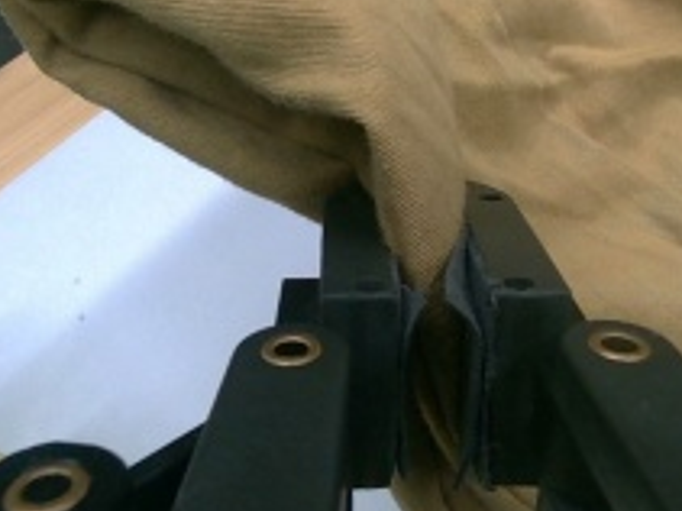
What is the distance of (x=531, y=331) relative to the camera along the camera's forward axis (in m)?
0.082

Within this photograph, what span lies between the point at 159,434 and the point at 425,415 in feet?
0.699

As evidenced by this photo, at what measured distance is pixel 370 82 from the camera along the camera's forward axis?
92 mm

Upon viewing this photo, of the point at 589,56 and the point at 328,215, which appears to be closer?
the point at 328,215

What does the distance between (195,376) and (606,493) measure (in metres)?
0.253

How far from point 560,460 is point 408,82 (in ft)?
0.171

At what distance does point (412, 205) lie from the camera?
9.6 centimetres

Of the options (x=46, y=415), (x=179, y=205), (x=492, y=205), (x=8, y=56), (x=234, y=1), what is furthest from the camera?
(x=8, y=56)

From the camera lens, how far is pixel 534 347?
0.270ft

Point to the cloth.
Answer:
(648, 121)

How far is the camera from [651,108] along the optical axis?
0.136 metres

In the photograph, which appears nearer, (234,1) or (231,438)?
(231,438)

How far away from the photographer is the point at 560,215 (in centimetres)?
12.6

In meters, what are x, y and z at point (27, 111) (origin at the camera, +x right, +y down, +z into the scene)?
(-0.183, -0.084, 0.415)

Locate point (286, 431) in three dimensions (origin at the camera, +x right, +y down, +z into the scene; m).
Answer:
(-0.005, 0.016, 0.063)

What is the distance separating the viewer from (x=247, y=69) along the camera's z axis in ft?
0.300

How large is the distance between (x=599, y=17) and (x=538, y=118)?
0.026 metres

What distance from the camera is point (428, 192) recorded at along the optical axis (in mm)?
97
